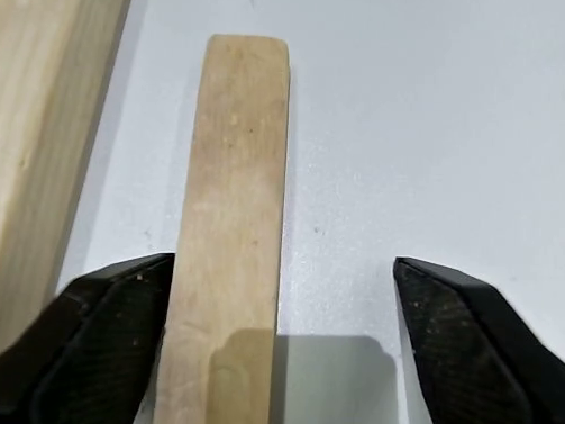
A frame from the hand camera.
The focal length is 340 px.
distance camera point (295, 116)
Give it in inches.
4.9 inches
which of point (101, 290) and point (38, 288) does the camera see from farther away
Point (38, 288)
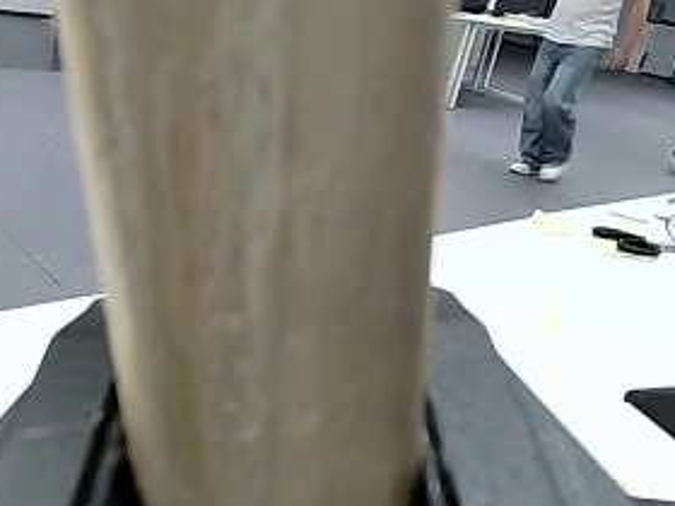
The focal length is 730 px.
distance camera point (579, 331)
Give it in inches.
23.4 inches
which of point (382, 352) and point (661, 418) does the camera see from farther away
Point (661, 418)
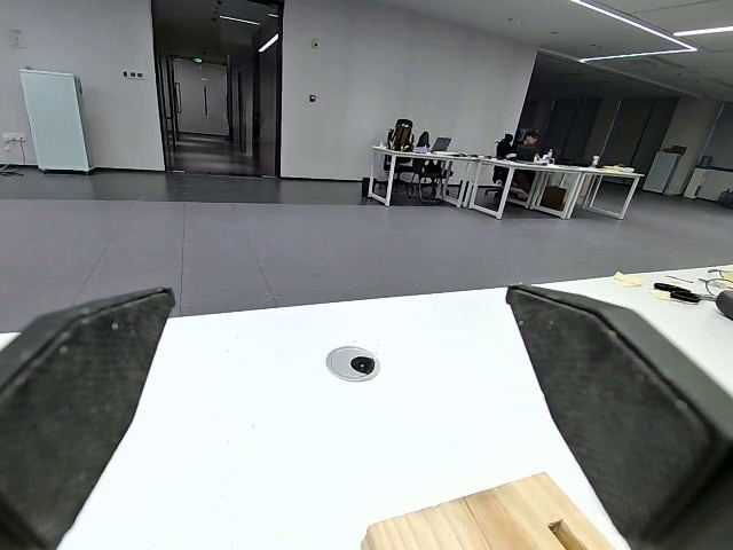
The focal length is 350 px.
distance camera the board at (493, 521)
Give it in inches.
8.7 inches
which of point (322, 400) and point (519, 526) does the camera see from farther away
Point (322, 400)
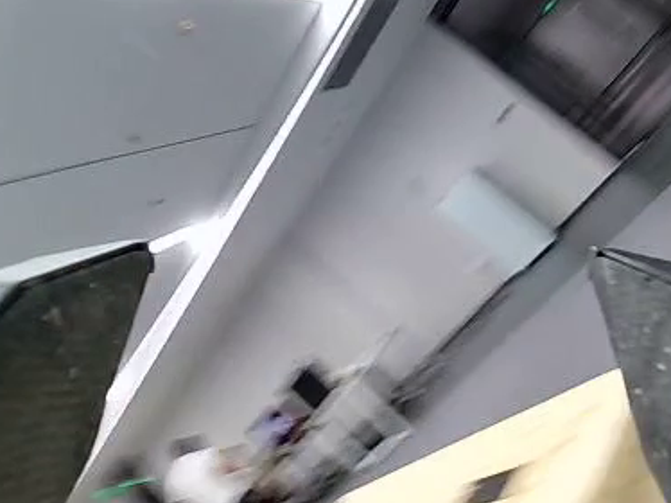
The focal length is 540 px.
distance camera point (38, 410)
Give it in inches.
3.0 inches
